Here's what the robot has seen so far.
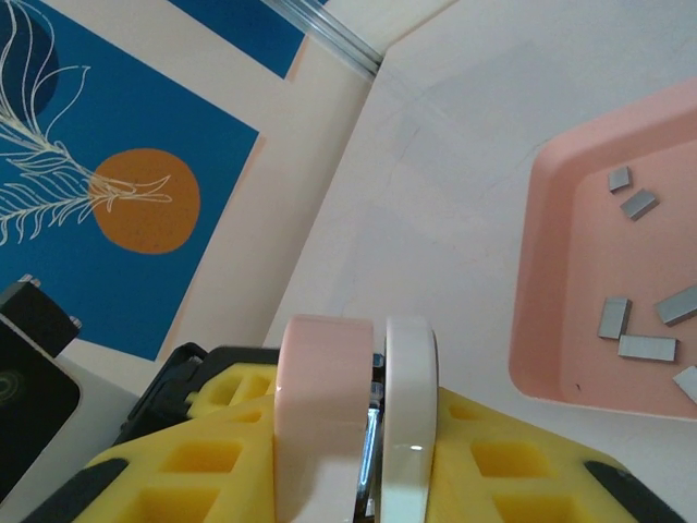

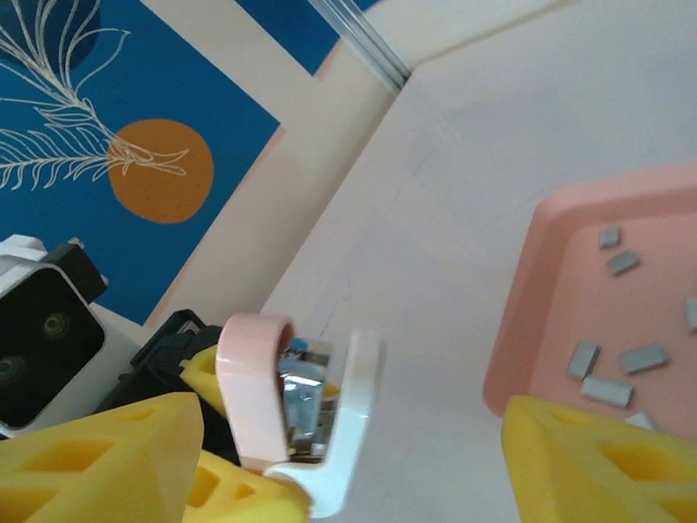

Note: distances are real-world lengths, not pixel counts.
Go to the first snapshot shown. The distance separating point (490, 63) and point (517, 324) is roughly 0.35 meters.
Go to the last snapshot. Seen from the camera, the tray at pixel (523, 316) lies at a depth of 0.30 meters.
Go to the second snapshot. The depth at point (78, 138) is 0.61 meters.
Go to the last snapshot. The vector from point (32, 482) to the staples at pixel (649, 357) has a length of 0.29 meters.
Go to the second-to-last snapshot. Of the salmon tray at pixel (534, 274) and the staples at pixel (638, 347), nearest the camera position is the staples.
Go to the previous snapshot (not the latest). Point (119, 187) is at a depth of 0.63 meters.
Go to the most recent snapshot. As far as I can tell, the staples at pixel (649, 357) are 0.25 meters from the camera.
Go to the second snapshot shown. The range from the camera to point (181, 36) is 0.66 meters.
